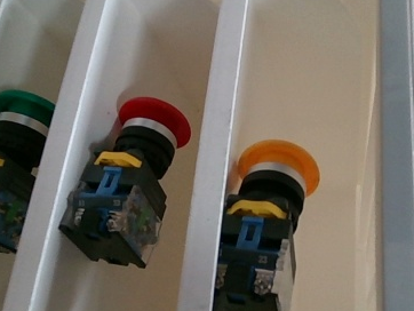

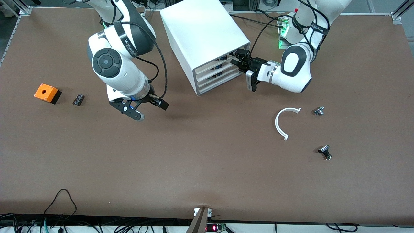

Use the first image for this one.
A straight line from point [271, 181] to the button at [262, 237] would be 3.0 centimeters long.
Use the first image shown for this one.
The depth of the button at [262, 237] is 15.5 centimeters.
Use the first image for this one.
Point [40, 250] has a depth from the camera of 16.7 centimeters.
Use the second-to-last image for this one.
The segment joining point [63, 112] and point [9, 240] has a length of 6.7 centimeters.
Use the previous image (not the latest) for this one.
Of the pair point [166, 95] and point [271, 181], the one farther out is point [166, 95].
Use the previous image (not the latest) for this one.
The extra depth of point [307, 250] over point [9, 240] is 7.1 centimeters.
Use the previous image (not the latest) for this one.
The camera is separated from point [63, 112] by 19.0 centimeters.
